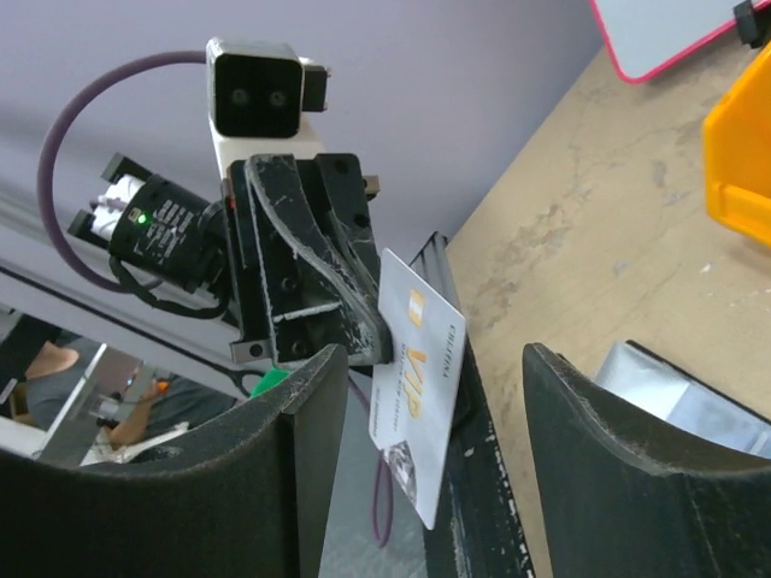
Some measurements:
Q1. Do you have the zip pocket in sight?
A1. No

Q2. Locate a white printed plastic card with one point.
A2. (416, 411)

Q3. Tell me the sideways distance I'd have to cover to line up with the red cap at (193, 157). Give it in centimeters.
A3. There isn't a red cap in this view.

